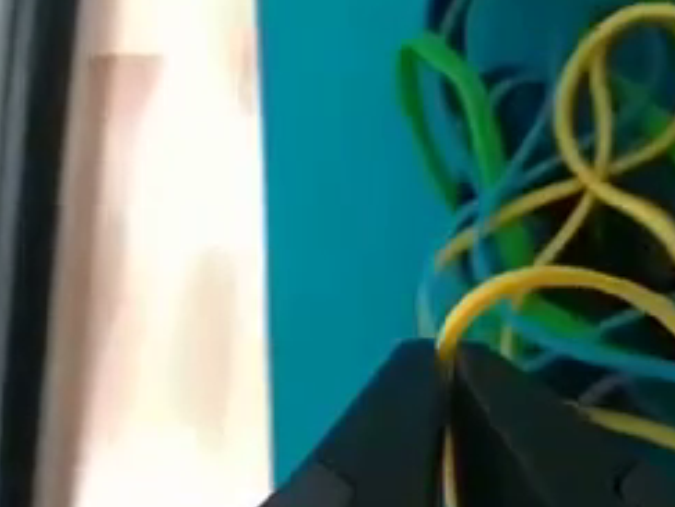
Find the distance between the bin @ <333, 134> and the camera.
About 7.1 in.
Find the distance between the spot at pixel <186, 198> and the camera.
About 11.3 in.
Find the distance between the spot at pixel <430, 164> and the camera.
About 7.4 in.
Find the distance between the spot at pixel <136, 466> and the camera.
About 11.8 in.
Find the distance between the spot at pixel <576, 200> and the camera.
About 6.7 in.
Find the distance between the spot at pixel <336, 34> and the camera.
About 7.2 in.
